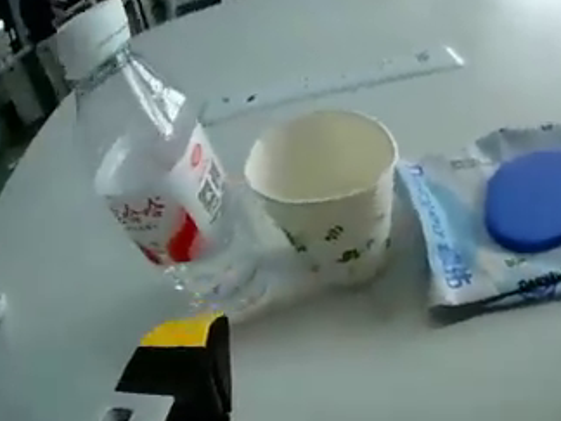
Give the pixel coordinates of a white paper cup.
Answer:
(326, 189)

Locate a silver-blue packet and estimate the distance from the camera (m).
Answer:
[554, 207], 0.176 m

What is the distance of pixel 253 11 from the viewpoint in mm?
686

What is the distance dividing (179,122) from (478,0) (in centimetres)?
56.3

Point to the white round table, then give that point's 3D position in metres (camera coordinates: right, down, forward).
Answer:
(528, 12), at (0.353, -0.300, 0.398)

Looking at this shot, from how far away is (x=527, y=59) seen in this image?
312 millimetres

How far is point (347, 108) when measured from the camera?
336 millimetres

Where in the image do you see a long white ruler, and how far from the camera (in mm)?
(338, 78), 381 mm

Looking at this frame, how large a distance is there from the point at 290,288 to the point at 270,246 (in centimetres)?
3.8

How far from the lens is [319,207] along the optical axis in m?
0.150

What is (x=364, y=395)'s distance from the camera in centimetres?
16.5

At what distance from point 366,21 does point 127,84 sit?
462 mm

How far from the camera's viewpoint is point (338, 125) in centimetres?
18.6

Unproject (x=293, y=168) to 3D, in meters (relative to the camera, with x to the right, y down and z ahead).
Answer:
(0.007, -0.022, 0.194)

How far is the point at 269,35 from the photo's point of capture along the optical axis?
0.545 m

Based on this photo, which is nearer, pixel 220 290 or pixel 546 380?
pixel 546 380

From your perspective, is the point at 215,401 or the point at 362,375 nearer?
the point at 215,401

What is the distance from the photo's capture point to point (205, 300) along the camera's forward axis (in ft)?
0.711

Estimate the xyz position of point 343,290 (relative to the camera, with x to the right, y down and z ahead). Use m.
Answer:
(0.035, 0.046, 0.210)

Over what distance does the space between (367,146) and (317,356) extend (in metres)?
0.114

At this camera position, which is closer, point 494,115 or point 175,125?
point 175,125

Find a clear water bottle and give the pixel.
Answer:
(151,177)
